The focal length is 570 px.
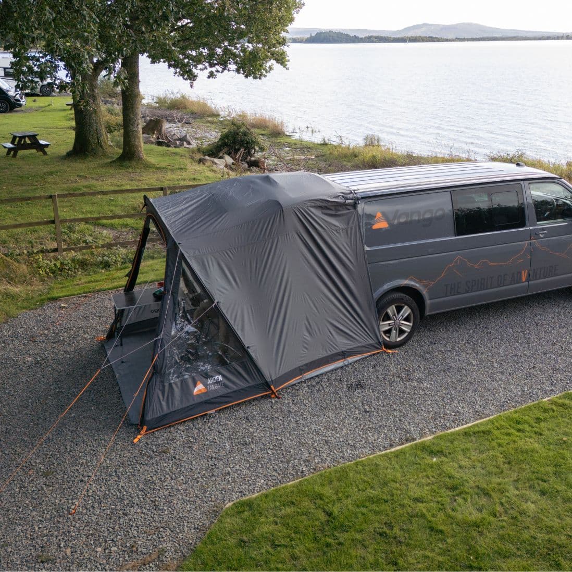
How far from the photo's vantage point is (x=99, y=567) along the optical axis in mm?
4441

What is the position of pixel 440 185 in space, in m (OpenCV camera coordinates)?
(2.12, -1.38, 7.77)

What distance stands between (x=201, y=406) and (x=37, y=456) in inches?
67.4

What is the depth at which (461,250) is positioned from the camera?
7887 millimetres

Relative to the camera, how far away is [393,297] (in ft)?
24.9

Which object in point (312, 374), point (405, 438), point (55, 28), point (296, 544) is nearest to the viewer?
point (296, 544)

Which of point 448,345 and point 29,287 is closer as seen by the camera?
point 448,345

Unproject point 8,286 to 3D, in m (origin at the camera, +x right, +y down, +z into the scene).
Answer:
(-4.86, 0.01, 9.92)

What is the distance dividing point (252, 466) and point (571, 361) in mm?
4448

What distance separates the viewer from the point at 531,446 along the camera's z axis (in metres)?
5.62

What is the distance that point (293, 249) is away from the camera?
688 centimetres

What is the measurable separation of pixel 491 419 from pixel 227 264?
3363mm

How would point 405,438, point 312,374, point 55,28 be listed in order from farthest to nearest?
point 55,28 > point 312,374 > point 405,438

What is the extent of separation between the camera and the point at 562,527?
181 inches

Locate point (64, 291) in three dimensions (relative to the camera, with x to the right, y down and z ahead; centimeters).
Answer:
(-389, 10, 996)

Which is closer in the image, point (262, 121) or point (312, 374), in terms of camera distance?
point (312, 374)

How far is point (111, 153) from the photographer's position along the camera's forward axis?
20078mm

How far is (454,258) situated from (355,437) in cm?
318

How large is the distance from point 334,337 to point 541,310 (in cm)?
378

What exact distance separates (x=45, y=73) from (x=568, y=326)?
10.3m

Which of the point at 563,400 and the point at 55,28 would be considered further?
the point at 55,28

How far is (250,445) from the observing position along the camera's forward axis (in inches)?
230

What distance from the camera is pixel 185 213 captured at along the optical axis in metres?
6.96
